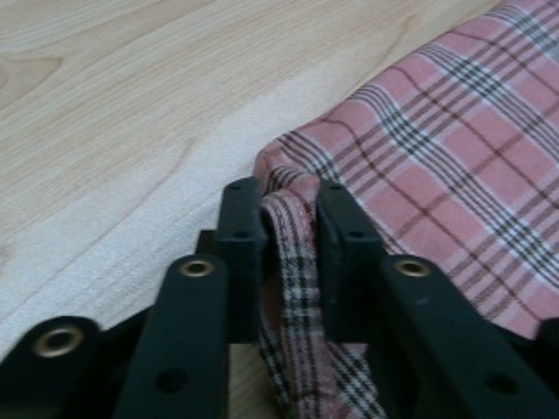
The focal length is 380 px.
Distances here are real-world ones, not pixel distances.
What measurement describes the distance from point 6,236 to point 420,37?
0.17 m

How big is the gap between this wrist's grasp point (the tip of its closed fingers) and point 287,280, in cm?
3.3

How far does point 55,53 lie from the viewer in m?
0.14

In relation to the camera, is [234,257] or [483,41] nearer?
[234,257]

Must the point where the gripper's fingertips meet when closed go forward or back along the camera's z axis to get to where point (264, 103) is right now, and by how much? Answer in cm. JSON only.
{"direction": "forward", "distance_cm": 2.4}

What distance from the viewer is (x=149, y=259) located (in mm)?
107

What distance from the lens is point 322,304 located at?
0.264 ft

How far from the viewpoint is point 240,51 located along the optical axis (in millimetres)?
149

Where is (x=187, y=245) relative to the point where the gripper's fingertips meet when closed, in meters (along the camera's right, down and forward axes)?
(-0.028, 0.003, -0.004)

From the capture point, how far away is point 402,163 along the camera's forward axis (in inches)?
4.43

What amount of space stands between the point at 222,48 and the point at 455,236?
10.9cm

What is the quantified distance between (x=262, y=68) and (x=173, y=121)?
0.04 meters

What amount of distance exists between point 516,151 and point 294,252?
0.08 metres

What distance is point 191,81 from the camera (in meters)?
0.14

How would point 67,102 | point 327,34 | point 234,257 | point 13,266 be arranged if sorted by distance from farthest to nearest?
point 327,34 > point 67,102 > point 13,266 > point 234,257

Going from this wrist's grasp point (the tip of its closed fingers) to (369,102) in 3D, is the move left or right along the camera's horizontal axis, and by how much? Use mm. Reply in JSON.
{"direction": "right", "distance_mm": 27}

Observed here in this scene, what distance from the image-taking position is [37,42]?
0.14 metres

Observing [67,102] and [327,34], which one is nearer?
[67,102]

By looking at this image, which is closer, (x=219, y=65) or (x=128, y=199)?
(x=128, y=199)

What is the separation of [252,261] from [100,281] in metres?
0.06

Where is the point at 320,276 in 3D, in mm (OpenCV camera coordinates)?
(9, 15, 83)

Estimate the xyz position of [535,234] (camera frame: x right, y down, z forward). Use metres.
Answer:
(0.069, 0.007, 0.107)

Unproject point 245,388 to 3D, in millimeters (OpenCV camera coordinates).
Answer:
(-9, 45, 95)

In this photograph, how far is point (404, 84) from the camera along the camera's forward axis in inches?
5.02

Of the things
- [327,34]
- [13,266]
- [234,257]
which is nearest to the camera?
[234,257]

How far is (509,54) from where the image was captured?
0.444 feet

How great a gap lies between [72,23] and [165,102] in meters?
0.06
